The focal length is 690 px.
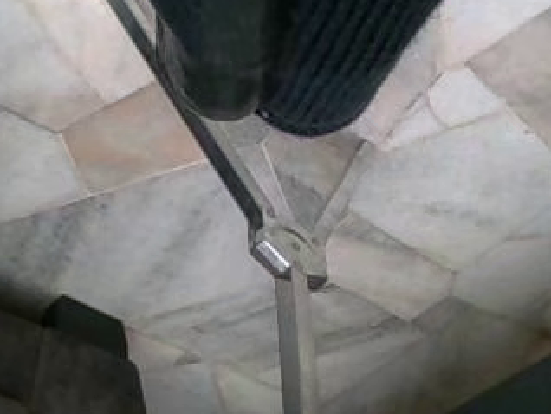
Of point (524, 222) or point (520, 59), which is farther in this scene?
point (524, 222)

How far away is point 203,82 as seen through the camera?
0.08 meters

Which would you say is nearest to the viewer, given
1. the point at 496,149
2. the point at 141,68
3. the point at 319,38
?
the point at 319,38

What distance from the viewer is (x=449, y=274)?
1148 mm

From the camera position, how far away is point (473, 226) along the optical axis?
1075mm

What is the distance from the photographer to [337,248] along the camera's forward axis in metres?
1.07

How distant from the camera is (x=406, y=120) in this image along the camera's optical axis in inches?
36.20

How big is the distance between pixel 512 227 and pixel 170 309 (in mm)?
552

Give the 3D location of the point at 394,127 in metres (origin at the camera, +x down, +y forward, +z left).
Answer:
(-0.106, 0.924, -0.158)

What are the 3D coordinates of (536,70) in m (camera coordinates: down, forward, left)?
(-0.176, 0.888, -0.335)

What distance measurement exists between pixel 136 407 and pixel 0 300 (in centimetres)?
26.6

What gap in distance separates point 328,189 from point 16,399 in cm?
49.3

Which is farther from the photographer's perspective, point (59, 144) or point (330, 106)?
point (59, 144)

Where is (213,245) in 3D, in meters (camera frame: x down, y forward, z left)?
(0.056, 1.033, 0.092)

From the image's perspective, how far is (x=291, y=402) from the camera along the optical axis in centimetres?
48.9

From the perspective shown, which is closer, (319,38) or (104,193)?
(319,38)

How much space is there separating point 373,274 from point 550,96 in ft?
1.27

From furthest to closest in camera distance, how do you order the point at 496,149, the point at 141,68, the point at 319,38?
1. the point at 496,149
2. the point at 141,68
3. the point at 319,38

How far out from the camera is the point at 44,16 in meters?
0.76

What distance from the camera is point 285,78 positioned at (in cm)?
7.6

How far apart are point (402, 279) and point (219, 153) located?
1.940 feet

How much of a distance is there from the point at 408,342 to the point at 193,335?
15.19 inches

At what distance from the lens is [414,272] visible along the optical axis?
1.14m
